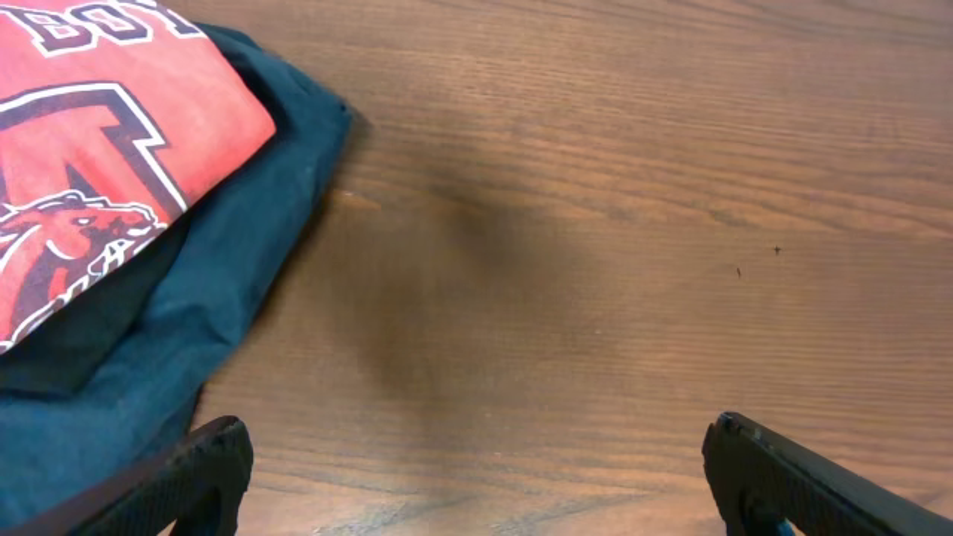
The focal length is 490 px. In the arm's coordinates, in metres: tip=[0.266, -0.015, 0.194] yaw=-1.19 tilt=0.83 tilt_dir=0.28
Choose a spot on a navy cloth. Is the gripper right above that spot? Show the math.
Navy cloth: at (81, 436)
Going straight down, the gripper lands at: (438, 451)
Gap right in the image ≈ -0.160 m
Gap up in the image ≈ 0.002 m
Image right, in the arm's axes = (cos(yaw), sin(yaw)) = (cos(-1.19), sin(-1.19)) = (0.372, -0.928)
Image up, in the arm's axes = (-sin(yaw), cos(yaw)) = (0.928, 0.372)
Move = gap right · image right + gap up · image up = -0.160 · (0.372, -0.928) + 0.002 · (0.928, 0.372) = (-0.058, 0.149) m
Goal = tip + move = (0.266, -0.015) + (-0.058, 0.149) = (0.208, 0.134) m
Distance to move = √((-0.058)² + 0.149²) = 0.160 m
Lined up (within 0.02 m)? 0.160 ≥ 0.02, so no
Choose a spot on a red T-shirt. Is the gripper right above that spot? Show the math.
Red T-shirt: at (134, 118)
Going straight down, the gripper lands at: (438, 451)
Gap right in the image ≈ -0.133 m
Gap up in the image ≈ 0.122 m
Image right, in the arm's axes = (cos(yaw), sin(yaw)) = (cos(-1.19), sin(-1.19)) = (0.372, -0.928)
Image up, in the arm's axes = (-sin(yaw), cos(yaw)) = (0.928, 0.372)
Move = gap right · image right + gap up · image up = -0.133 · (0.372, -0.928) + 0.122 · (0.928, 0.372) = (0.064, 0.169) m
Goal = tip + move = (0.266, -0.015) + (0.064, 0.169) = (0.330, 0.154) m
Distance to move = √(0.064² + 0.169²) = 0.181 m
Lined up (within 0.02 m)? 0.181 ≥ 0.02, so no
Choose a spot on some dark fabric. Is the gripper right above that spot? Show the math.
Dark fabric: at (48, 365)
Going straight down, the gripper lands at: (438, 451)
Gap right in the image ≈ -0.174 m
Gap up in the image ≈ 0.031 m
Image right, in the arm's axes = (cos(yaw), sin(yaw)) = (cos(-1.19), sin(-1.19)) = (0.372, -0.928)
Image up, in the arm's axes = (-sin(yaw), cos(yaw)) = (0.928, 0.372)
Move = gap right · image right + gap up · image up = -0.174 · (0.372, -0.928) + 0.031 · (0.928, 0.372) = (-0.036, 0.173) m
Goal = tip + move = (0.266, -0.015) + (-0.036, 0.173) = (0.230, 0.158) m
Distance to move = √((-0.036)² + 0.173²) = 0.177 m
Lined up (within 0.02 m)? 0.177 ≥ 0.02, so no
